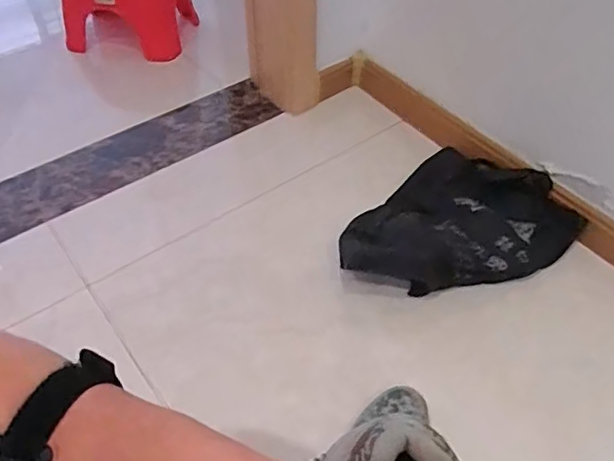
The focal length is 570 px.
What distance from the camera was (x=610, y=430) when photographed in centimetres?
78.9

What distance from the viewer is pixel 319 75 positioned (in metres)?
1.313

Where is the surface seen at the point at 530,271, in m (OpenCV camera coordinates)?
(0.388, 0.071, 0.994)

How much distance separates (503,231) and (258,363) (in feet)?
1.593

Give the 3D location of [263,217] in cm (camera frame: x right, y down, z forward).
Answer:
(-8.5, -2.5, 112.0)

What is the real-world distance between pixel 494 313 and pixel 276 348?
0.362 m

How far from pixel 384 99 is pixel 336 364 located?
70.0 cm

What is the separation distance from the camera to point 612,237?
0.975m

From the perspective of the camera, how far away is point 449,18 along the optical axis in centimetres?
135.5

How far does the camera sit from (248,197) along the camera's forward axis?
3.793 ft

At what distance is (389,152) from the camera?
47.26 inches

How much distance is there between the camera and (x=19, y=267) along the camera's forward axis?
99.6 centimetres

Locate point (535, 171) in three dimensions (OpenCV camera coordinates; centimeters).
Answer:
(42.0, -10.9, 105.2)

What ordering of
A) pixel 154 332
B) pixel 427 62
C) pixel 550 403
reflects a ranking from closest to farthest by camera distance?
pixel 550 403 < pixel 154 332 < pixel 427 62

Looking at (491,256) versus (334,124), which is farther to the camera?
(334,124)

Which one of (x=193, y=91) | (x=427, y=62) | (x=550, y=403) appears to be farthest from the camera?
(x=193, y=91)

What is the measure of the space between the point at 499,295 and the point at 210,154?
2.151ft

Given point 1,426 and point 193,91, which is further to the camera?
point 193,91

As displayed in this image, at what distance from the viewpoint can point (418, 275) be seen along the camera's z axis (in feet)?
2.942

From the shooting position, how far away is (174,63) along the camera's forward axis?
63.76 inches

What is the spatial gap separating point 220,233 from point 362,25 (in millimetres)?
629

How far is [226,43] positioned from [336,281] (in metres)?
0.927

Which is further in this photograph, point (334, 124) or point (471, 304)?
point (334, 124)
